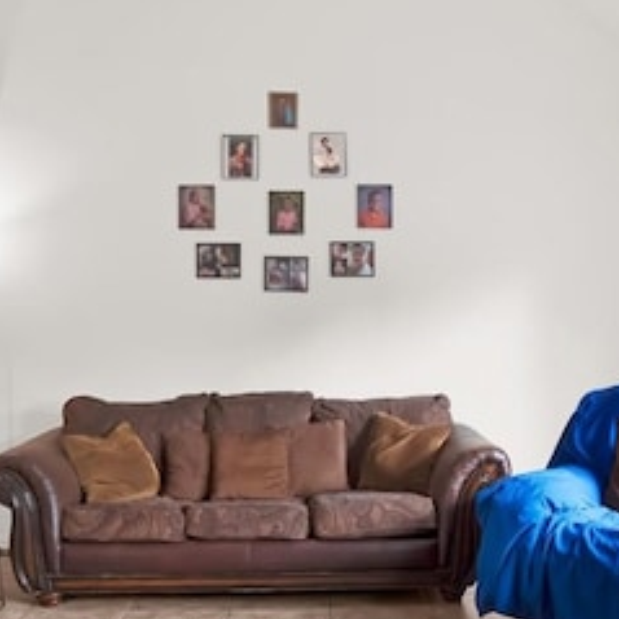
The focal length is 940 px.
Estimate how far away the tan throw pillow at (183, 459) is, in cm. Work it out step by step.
Opposite edges: (186, 424), (186, 503)
True size ≈ 37.4 cm
Apparent size = 503 - 424 = 79 px
Depth = focal length · true size / apparent size = 940 · 37.4 / 79 = 445.0 cm
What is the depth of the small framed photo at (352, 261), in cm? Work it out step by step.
Opposite edges: (328, 259), (376, 259)
True size ≈ 26.0 cm
Apparent size = 376 - 328 = 48 px
Depth = focal length · true size / apparent size = 940 · 26.0 / 48 = 509.2 cm
